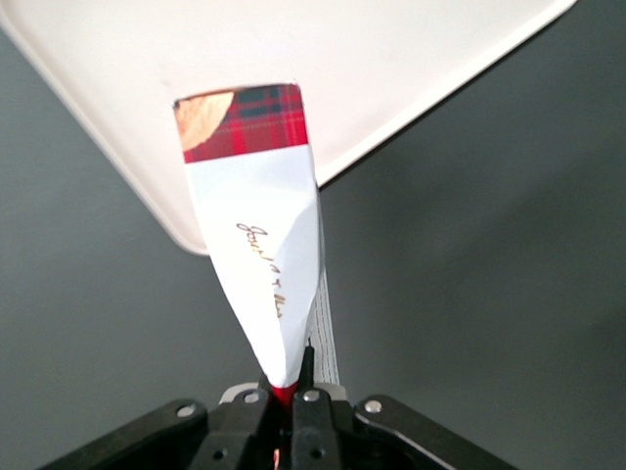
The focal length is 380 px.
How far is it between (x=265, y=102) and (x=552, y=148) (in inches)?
10.73

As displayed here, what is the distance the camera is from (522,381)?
33.4cm

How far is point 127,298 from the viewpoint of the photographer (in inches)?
12.32

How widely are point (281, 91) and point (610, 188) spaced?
1.017ft

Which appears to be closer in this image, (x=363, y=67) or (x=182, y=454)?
(x=182, y=454)

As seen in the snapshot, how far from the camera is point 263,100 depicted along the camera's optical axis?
10.7 cm

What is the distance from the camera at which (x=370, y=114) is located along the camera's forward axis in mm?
285

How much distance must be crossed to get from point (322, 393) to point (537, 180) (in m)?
0.267

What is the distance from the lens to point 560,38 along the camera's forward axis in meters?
0.277

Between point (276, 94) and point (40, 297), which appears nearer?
point (276, 94)

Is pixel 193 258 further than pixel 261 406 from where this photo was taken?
Yes

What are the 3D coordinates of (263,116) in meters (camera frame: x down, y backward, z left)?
(-0.035, -0.107, 0.015)

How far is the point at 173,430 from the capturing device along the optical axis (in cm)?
10.0

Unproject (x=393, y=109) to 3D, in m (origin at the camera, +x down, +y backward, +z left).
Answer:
(-0.098, -0.285, -0.059)

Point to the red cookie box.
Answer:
(256, 250)

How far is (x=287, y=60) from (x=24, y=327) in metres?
0.306

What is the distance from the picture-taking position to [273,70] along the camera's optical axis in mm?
279

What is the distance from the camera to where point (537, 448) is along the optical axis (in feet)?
1.138

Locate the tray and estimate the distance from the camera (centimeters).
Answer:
[411, 78], 28.1 centimeters
